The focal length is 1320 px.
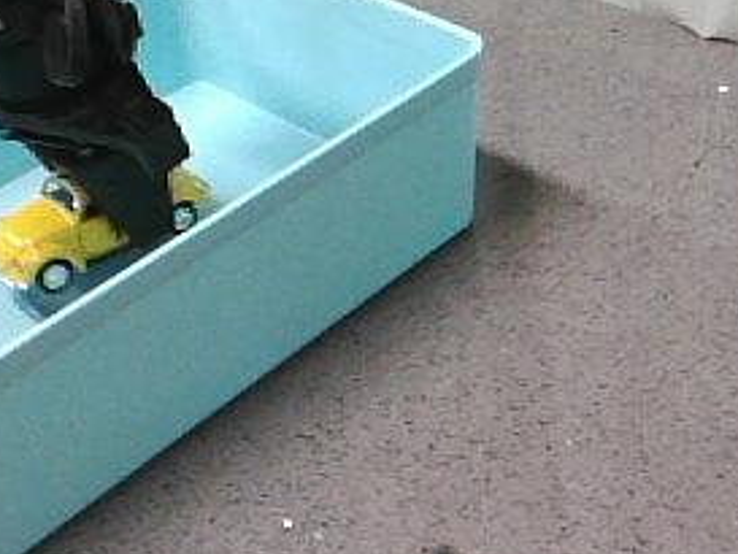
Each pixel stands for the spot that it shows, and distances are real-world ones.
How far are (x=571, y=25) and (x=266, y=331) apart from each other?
1.080ft

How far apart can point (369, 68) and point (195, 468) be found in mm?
223

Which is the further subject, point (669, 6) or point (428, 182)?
point (669, 6)

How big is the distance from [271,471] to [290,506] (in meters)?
0.021

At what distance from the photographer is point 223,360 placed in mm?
561

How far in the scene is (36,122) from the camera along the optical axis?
570mm

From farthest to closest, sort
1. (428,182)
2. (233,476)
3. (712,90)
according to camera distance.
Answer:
(712,90) > (428,182) > (233,476)

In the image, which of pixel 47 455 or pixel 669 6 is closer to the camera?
pixel 47 455

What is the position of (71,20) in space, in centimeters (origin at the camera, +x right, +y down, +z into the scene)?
(-11.5, -10.0, 53.5)

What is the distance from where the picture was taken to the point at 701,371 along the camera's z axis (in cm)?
56.8

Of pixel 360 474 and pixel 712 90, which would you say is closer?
pixel 360 474

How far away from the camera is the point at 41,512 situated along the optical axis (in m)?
0.524

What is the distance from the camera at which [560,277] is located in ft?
2.048

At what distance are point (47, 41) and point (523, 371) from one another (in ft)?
0.787

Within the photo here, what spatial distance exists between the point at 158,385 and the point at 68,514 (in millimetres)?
61

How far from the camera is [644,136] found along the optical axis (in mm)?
704

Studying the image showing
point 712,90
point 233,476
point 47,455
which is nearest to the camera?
point 47,455

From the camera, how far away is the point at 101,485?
543 mm

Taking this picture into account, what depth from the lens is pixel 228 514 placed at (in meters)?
0.536

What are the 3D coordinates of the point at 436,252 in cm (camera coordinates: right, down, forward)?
(3.3, -1.2, 64.7)

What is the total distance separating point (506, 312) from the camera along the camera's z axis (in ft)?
2.002

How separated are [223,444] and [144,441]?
0.111ft

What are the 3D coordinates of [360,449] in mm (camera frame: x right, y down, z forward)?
(-3, 72, 554)
